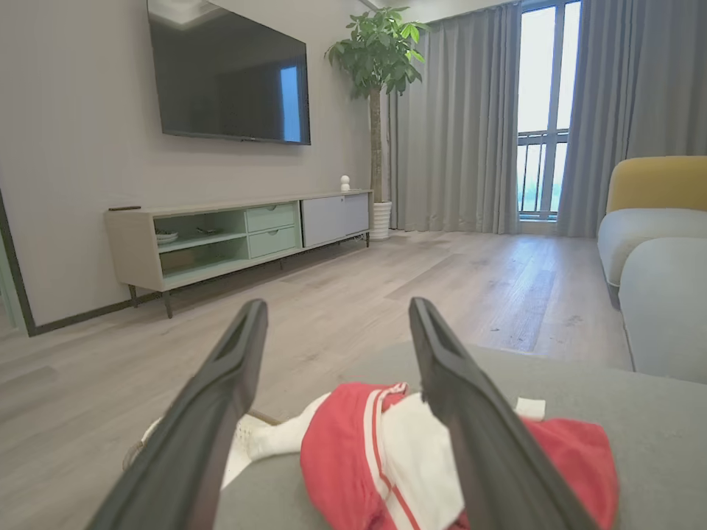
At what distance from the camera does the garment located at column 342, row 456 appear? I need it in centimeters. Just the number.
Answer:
26.6
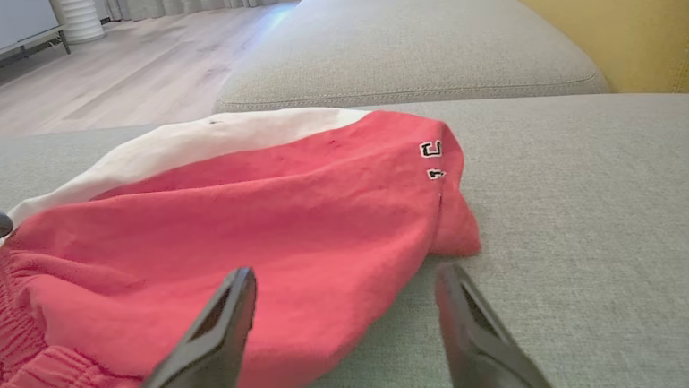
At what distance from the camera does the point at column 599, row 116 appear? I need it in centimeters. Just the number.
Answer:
36.0
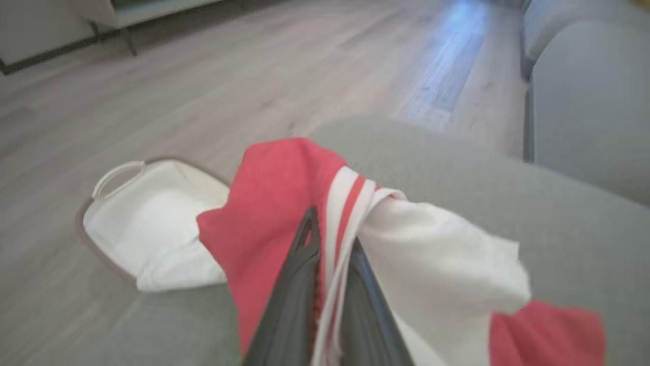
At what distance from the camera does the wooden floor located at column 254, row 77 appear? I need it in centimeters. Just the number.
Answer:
115.2
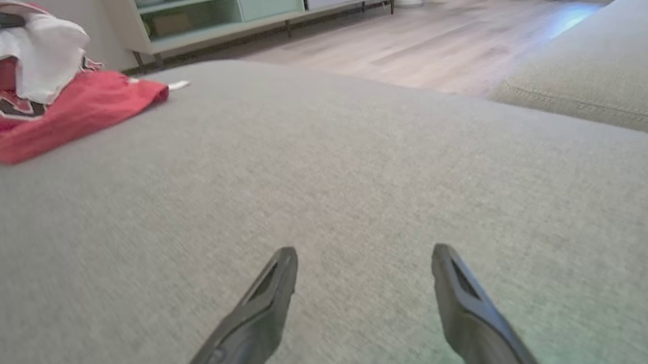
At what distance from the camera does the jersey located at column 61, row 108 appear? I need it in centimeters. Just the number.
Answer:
30.9
